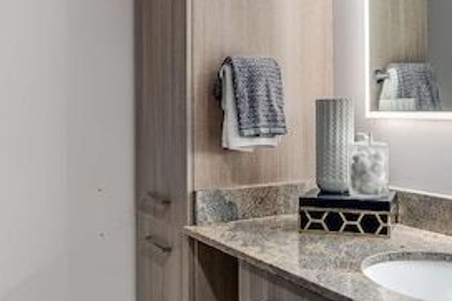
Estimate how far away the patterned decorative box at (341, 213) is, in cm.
163.5
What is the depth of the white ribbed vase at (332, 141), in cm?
173.0
